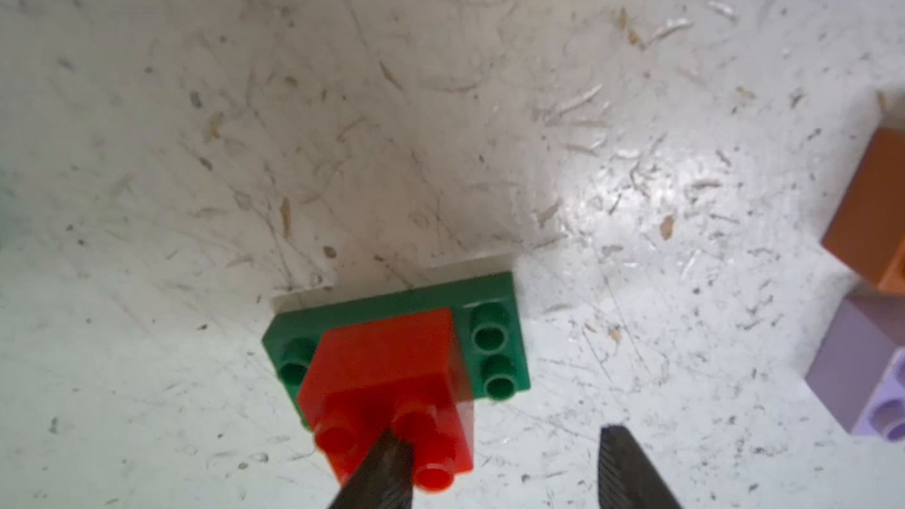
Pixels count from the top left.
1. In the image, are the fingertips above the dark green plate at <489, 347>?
no
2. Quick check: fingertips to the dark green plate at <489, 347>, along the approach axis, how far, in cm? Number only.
1.8
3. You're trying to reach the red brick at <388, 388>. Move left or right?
left
